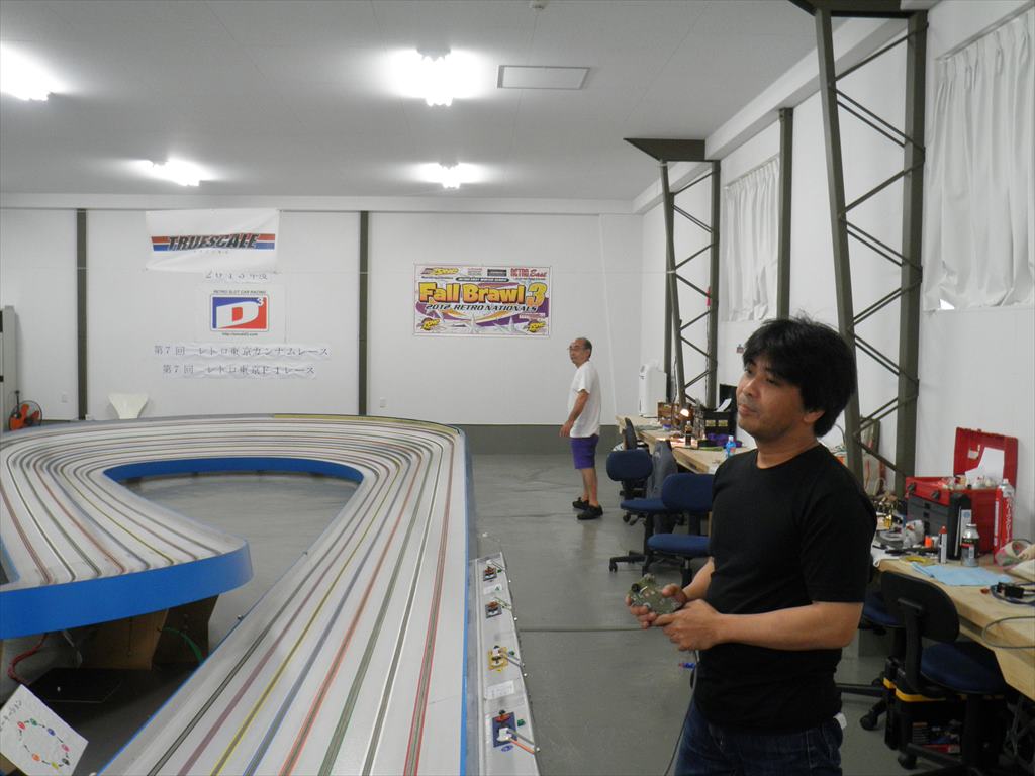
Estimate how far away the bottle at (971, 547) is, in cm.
393.4
